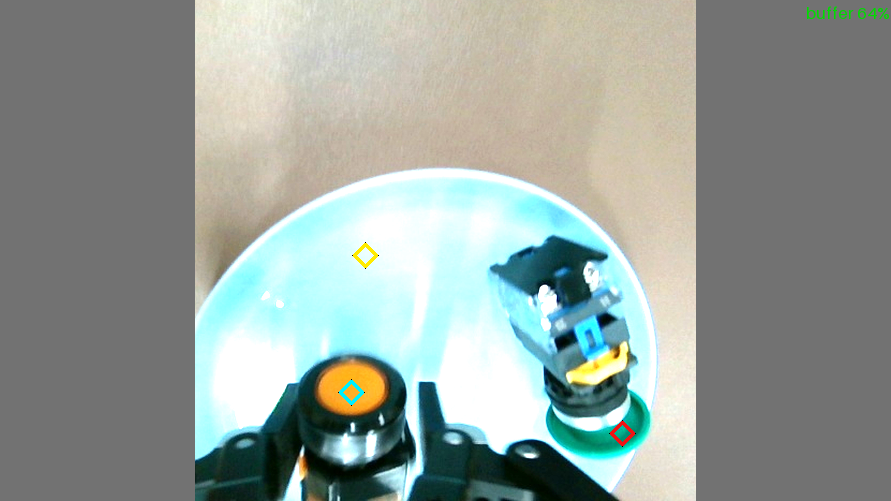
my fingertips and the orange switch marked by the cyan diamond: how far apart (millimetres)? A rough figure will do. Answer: approx. 36 mm
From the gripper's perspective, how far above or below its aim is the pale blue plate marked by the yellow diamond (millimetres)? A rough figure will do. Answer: up 60 mm
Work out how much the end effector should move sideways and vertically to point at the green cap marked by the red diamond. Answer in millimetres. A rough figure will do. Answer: right 96 mm; down 5 mm
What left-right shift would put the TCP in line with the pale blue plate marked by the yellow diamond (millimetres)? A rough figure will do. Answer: right 2 mm
